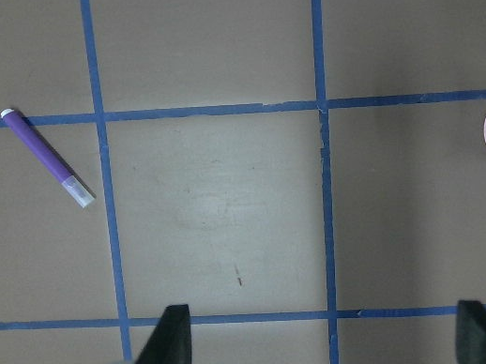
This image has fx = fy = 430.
| gripper lateral delta to the pen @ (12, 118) | left 309 millimeters |
| the pen vertical offset from gripper line, end-effector frame | up 62 millimeters |
| tool tip to the pen along axis | 312 millimeters |
